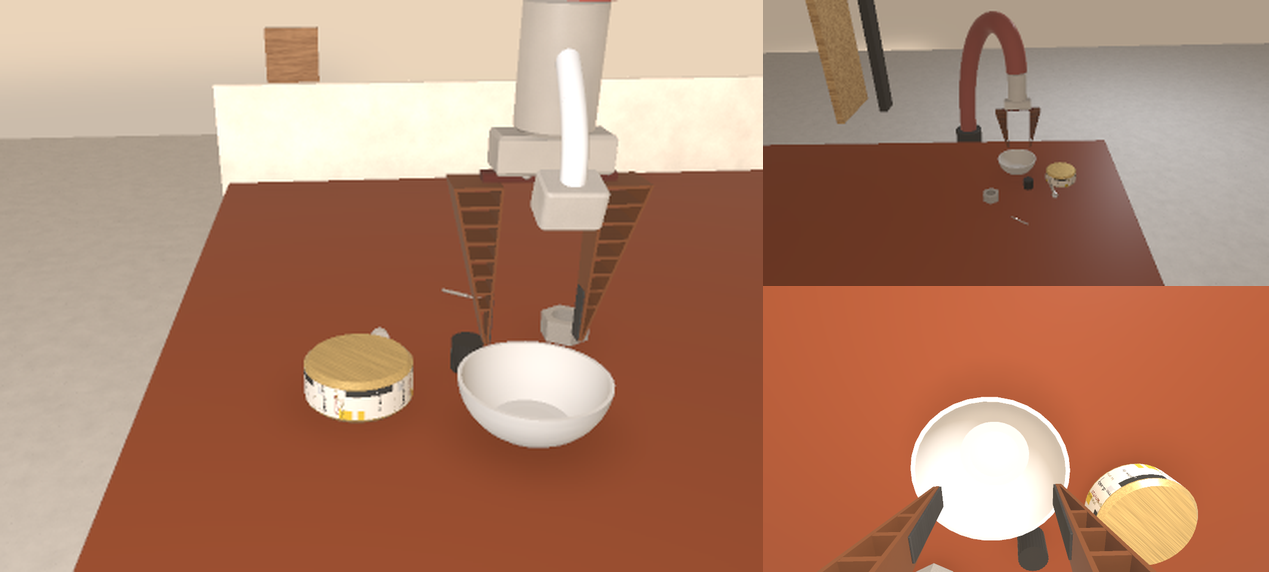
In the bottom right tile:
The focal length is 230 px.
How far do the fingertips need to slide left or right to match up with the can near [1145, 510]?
right 11.2 cm
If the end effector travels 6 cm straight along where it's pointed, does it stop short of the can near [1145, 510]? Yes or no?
no
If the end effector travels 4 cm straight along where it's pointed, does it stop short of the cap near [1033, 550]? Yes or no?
yes
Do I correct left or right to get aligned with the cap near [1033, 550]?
right
